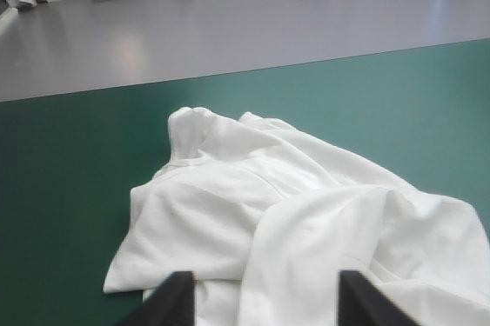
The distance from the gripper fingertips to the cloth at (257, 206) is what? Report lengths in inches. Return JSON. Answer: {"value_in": 10.7}
